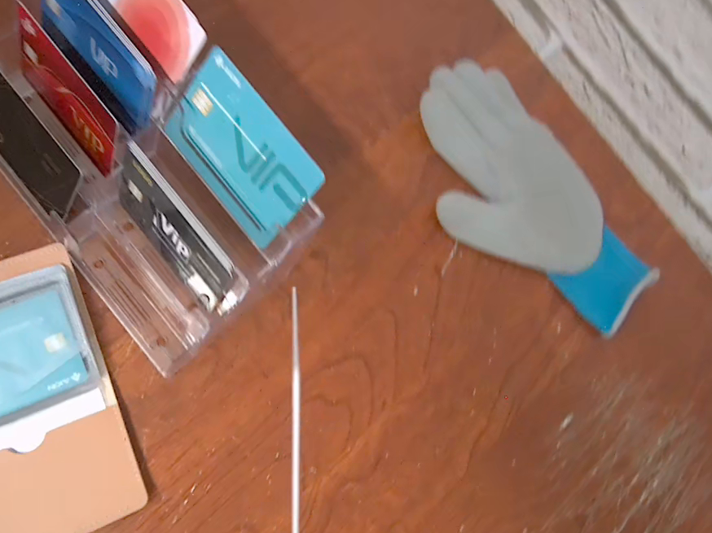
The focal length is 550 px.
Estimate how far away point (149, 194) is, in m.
0.305
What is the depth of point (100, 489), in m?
0.318
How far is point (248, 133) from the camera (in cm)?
28.8
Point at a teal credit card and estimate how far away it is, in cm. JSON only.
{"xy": [225, 128], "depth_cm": 29.3}
